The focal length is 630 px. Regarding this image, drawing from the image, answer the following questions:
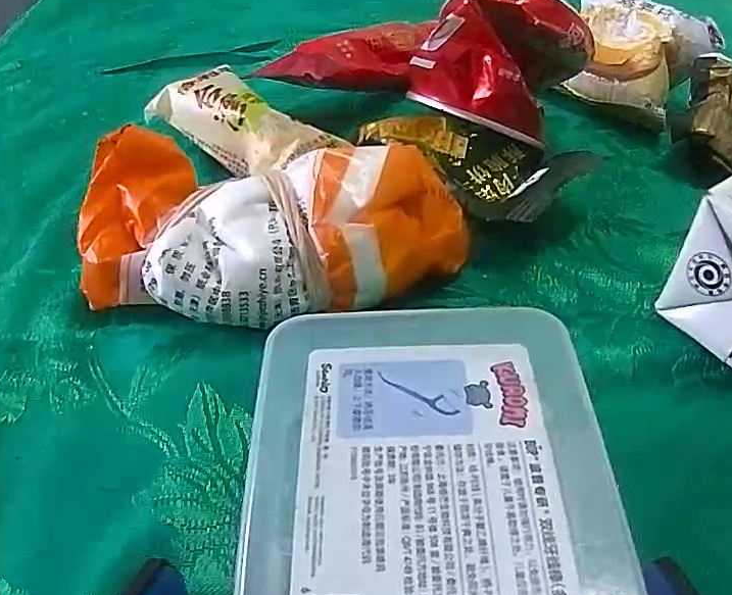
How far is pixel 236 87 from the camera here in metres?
0.220

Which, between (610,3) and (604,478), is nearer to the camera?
(604,478)

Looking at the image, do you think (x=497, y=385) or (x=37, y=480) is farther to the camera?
(x=37, y=480)

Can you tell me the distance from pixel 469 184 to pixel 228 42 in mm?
219

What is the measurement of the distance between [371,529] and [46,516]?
0.083m

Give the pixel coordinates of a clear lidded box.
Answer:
(436, 574)

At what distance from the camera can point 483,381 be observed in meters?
0.105

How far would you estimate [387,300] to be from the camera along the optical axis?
0.164 meters

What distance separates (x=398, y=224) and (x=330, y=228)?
20 millimetres

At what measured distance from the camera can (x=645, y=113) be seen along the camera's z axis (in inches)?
9.98

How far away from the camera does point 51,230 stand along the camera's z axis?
0.205 m

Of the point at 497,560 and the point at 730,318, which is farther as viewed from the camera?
the point at 730,318

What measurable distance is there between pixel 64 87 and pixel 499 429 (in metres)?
0.322

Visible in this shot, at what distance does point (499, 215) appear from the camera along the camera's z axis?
17.5cm

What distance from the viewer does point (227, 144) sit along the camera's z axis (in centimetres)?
21.4

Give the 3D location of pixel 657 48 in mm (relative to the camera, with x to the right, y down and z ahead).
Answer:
(130, -121, 251)

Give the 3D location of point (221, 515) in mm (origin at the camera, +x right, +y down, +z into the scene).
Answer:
(-31, 44, 121)

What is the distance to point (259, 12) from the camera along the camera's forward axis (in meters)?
0.392
